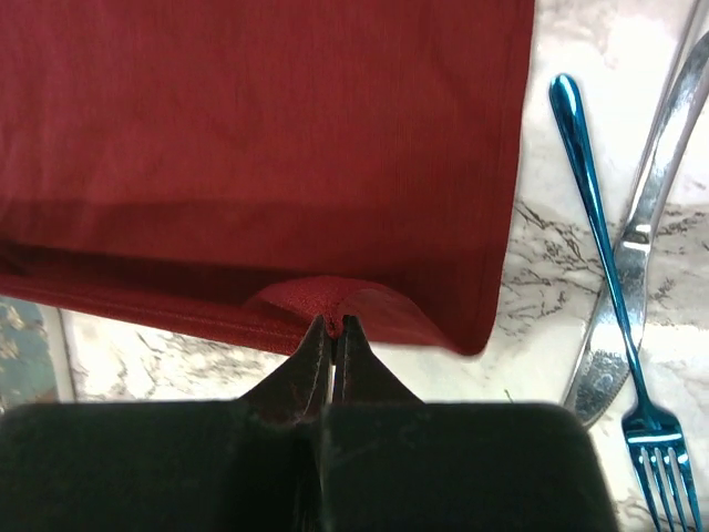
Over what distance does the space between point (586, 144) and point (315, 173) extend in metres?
0.135

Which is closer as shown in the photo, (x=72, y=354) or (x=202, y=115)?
(x=202, y=115)

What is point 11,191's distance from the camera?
0.344 meters

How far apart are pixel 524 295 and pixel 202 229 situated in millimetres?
199

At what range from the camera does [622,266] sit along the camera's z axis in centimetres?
19.5

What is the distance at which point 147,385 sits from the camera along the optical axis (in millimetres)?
368

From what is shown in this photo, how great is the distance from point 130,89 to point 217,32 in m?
0.081

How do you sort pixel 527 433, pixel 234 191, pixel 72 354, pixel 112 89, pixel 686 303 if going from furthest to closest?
pixel 72 354
pixel 112 89
pixel 234 191
pixel 686 303
pixel 527 433

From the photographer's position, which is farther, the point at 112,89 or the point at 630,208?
the point at 112,89

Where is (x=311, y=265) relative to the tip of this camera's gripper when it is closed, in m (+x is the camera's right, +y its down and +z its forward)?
(-0.020, -0.021, 0.103)

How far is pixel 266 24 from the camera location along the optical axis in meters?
0.240

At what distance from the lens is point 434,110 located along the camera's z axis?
0.211 metres

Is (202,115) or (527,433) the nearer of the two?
(527,433)

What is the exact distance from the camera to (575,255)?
20.4 centimetres

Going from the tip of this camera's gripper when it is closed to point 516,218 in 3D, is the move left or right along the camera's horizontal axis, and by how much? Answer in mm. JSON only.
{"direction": "right", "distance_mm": 84}

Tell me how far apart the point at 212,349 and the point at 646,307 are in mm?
275

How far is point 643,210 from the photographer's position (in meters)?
0.188

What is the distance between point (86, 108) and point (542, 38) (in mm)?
301

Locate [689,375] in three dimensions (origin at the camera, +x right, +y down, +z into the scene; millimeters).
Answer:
(151, 49, 196)

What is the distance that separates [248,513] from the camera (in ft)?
0.137

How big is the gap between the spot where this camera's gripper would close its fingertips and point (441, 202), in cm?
9.9

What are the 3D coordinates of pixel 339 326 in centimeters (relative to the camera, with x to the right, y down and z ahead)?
(-0.6, 1.8, 13.4)

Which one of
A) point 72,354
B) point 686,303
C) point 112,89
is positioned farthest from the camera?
point 72,354

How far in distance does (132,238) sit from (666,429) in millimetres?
342

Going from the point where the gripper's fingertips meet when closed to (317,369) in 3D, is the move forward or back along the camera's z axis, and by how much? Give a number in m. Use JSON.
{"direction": "back", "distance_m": 0.052}

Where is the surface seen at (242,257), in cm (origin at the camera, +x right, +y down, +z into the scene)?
(-7.2, -0.7, 27.2)

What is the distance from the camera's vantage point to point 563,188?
19.9cm
